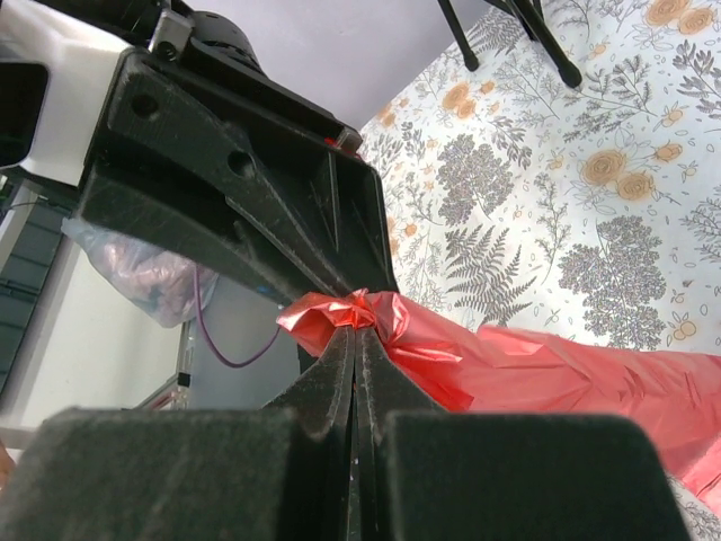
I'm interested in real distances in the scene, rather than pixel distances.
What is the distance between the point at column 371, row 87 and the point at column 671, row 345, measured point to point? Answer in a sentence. Measured in 3D, the distance from the point at column 371, row 87 to the point at column 671, row 345 is 25.4 in.
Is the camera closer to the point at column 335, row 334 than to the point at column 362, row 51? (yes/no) yes
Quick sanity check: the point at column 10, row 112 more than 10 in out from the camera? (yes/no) no
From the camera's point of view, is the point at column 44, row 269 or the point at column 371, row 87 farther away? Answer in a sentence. Of the two, the point at column 371, row 87 and the point at column 44, row 269, the farther is the point at column 44, row 269.
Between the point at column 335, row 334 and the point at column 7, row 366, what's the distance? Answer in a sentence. Measured point to point, the point at column 335, row 334 and the point at column 7, row 366 are 98.7 in apart.
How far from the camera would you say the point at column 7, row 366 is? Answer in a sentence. From the lens, the point at column 7, row 366 is about 79.0 in away.
